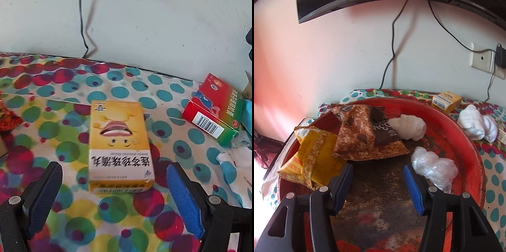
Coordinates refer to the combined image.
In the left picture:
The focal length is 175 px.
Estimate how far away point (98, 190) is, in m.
0.132
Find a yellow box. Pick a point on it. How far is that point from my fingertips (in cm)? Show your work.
Where the fingertips would meet: at (115, 166), depth: about 12.9 cm
Yellow box: at (120, 146), depth: about 14.1 cm
Ahead = object depth - fingertip depth = 14.1 - 12.9 = 1.2 cm
Right of the fingertips: about 0.4 cm
Down from the fingertips: about -1.4 cm
Straight-line distance = sqrt(ahead^2 + right^2 + down^2) = sqrt(1.2^2 + 0.4^2 + (-1.4)^2) = 1.9 cm
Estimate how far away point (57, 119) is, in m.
0.189
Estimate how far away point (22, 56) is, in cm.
27.3
